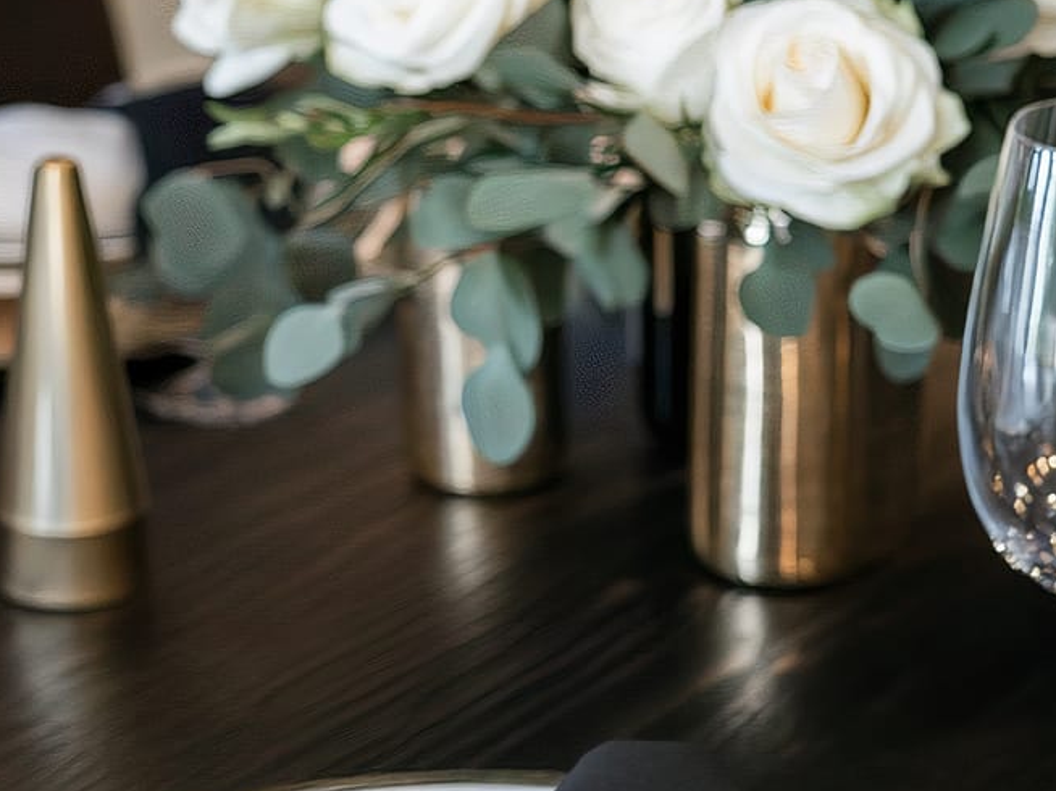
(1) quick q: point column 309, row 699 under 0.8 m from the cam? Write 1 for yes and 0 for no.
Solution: 0
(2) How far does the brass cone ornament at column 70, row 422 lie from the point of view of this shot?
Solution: 1.32 m
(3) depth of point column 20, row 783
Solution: 1.21 m
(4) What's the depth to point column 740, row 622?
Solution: 1.31 m
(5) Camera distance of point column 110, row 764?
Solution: 1.22 m
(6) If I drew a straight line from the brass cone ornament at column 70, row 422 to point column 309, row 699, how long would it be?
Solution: 0.12 m
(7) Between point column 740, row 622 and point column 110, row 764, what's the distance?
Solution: 0.20 m
